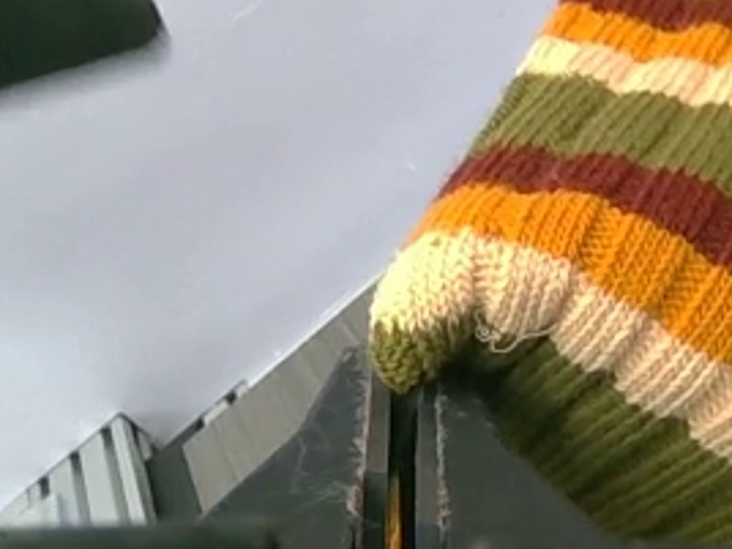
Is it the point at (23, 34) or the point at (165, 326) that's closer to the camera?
The point at (23, 34), by the look of it.
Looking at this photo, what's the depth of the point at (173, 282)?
The camera is 29.2 in from the point at (173, 282).
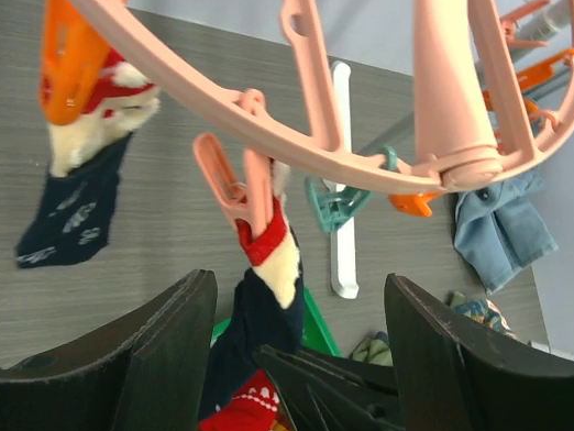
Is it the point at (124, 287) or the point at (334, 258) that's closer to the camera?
The point at (124, 287), by the look of it.
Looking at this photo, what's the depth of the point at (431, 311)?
The camera is 4.0 in from the point at (431, 311).
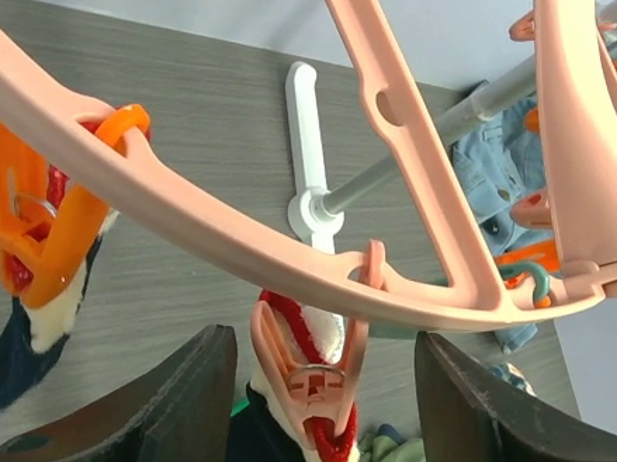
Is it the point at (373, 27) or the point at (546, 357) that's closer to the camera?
The point at (373, 27), by the look of it.
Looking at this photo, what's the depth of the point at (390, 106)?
The camera is 6.0 in from the point at (390, 106).
